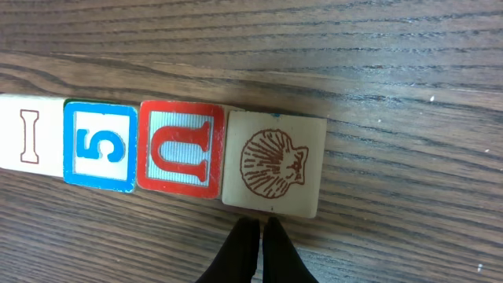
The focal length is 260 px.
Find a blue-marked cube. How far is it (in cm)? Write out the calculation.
Location: (100, 134)
Endpoints: (98, 187), (101, 103)
Size in the image = sqrt((101 - 98)^2 + (187 - 103)^2) = 84 px
Actual size ≈ 2.9 cm
Depth = focal length * actual size / size in the image = 260 * 2.9 / 84 = 9.0 cm
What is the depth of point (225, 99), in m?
0.109
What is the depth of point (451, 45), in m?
0.091
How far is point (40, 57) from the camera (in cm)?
12.7
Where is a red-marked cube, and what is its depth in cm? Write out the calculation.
Location: (182, 126)
Endpoints: (176, 193), (184, 102)
Size in the image = sqrt((184 - 176)^2 + (193 - 102)^2) = 91 px
Actual size ≈ 3.0 cm
Depth = focal length * actual size / size in the image = 260 * 3.0 / 91 = 8.6 cm
